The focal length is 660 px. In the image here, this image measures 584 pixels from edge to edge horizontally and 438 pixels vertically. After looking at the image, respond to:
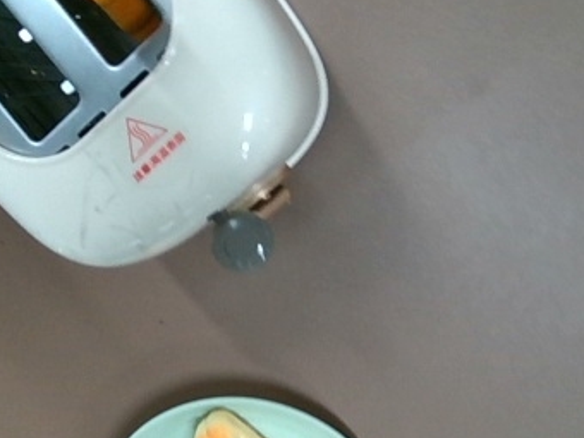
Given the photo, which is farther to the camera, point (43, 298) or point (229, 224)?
point (43, 298)

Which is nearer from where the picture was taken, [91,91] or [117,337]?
[91,91]

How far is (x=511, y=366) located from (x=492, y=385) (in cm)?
1.6

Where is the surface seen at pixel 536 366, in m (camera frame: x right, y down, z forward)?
(0.146, 0.089, 0.399)

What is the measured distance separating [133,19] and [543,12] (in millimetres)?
231

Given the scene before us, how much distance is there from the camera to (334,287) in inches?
15.93

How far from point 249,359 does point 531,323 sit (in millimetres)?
172

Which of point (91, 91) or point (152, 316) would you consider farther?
point (152, 316)

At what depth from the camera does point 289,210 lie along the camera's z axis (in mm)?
401

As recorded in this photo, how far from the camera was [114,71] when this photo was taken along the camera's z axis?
0.778ft

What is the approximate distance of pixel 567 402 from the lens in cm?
40.0

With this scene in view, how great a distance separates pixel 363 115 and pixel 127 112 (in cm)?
18.4

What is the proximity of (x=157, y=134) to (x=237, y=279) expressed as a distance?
0.190 meters

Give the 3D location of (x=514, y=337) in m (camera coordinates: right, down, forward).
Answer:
(0.132, 0.071, 0.398)

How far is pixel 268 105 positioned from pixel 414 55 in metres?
0.170

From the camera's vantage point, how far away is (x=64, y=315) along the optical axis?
426 mm

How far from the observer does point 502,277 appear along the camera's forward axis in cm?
39.3

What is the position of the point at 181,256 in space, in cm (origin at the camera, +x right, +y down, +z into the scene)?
(-7.0, 2.4, 41.3)

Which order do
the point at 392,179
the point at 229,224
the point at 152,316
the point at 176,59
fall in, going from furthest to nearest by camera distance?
the point at 152,316, the point at 392,179, the point at 229,224, the point at 176,59

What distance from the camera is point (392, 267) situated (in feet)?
1.309

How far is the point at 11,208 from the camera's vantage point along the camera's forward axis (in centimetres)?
24.8

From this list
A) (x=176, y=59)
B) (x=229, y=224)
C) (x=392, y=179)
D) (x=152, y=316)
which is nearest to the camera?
(x=176, y=59)

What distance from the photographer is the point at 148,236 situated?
244mm
